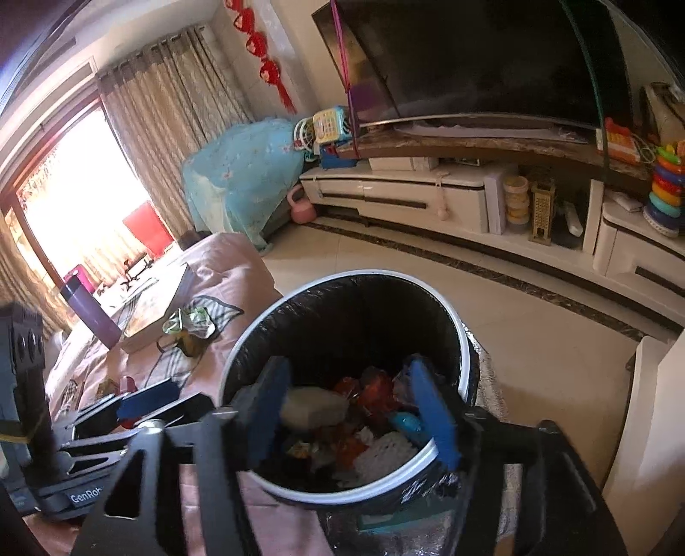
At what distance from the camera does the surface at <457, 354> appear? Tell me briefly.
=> Depth: 168 millimetres.
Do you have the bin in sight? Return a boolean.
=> true
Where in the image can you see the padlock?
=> I'd need a view that shows the padlock, and this one doesn't.
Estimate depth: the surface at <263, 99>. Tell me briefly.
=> Somewhere near 1686 millimetres.
